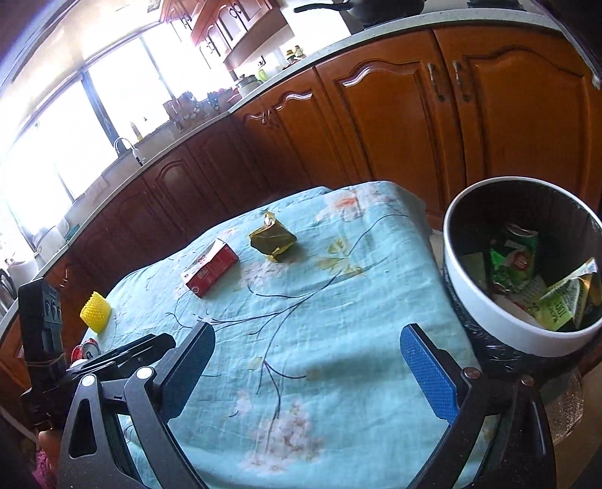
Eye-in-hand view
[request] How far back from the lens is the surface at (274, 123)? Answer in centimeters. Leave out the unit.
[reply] 104.2
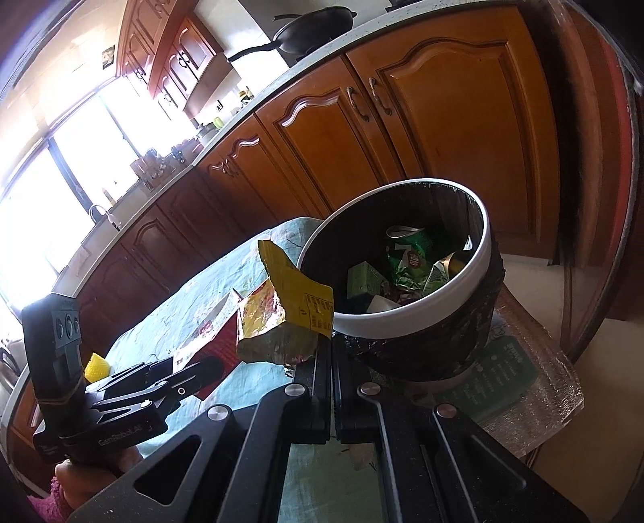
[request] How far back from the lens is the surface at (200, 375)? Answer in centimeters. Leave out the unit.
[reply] 14.9
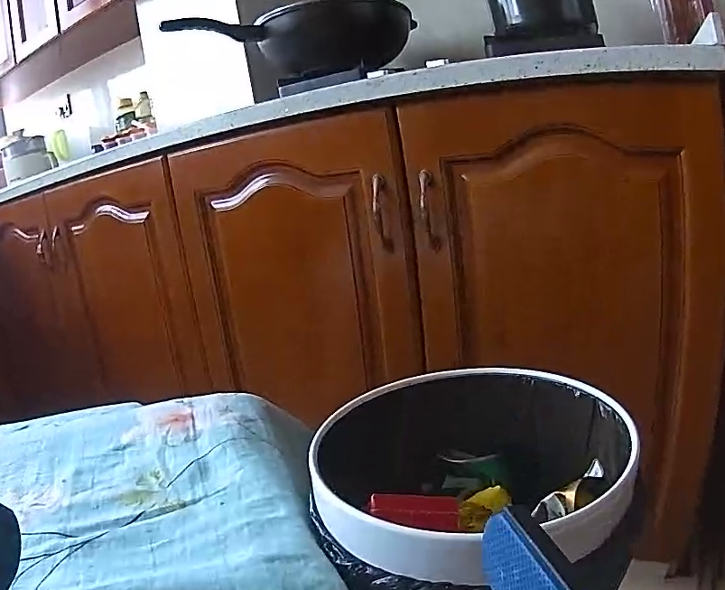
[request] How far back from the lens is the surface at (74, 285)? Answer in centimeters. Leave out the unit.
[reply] 120.1
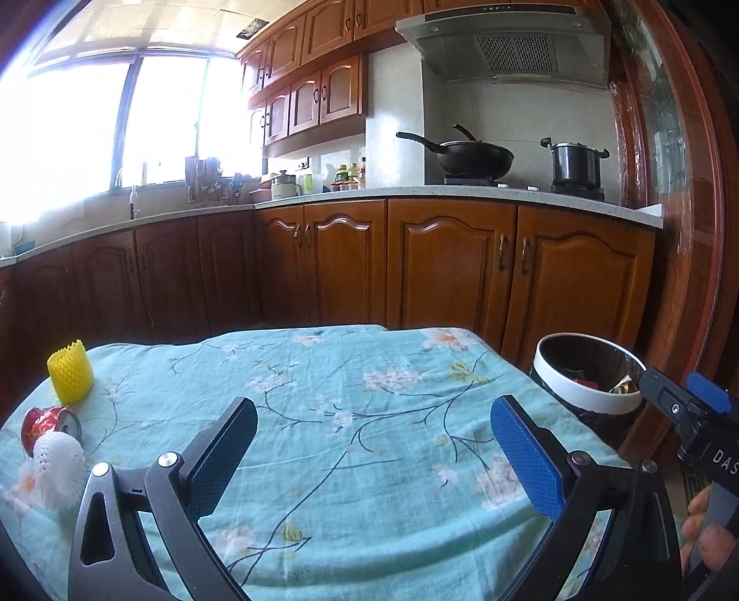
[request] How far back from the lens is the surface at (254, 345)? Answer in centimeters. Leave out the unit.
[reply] 45.9
